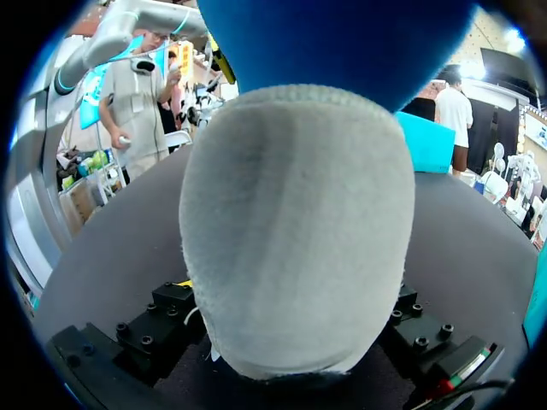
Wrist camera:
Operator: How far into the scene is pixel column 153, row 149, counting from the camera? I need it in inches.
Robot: I'd say 29.0 inches.
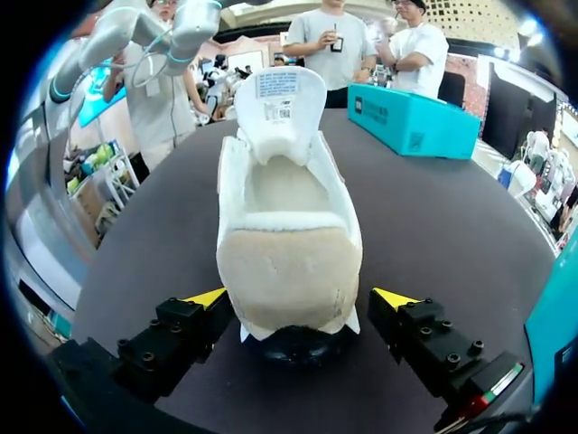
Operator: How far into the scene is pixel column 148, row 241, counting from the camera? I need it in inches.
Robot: I'd say 8.4 inches.
